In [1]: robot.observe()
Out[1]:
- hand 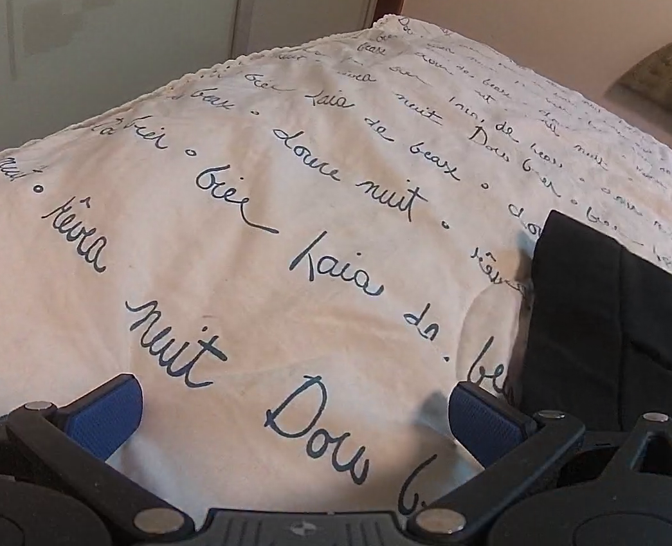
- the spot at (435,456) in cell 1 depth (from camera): 15.6 cm.
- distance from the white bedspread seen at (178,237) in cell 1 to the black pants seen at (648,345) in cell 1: 23.4 cm.
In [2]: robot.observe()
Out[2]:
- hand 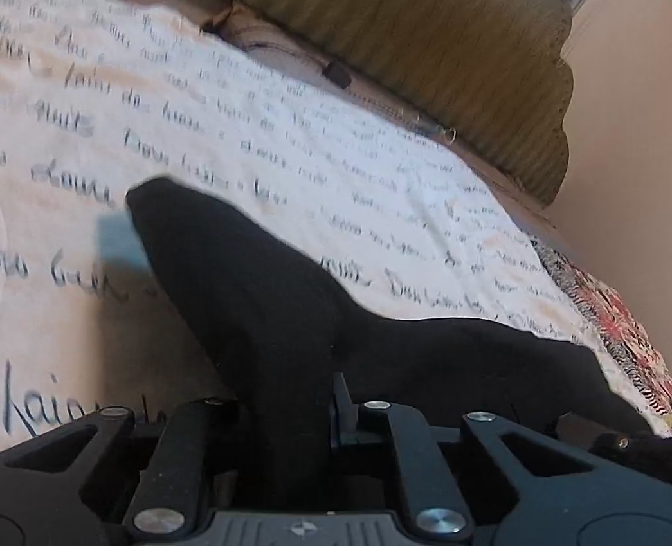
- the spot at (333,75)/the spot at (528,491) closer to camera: The spot at (528,491).
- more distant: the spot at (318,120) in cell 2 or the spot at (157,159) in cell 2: The spot at (318,120) in cell 2.
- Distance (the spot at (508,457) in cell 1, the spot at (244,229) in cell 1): 16.2 cm.
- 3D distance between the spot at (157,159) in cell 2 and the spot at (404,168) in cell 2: 40.4 cm.
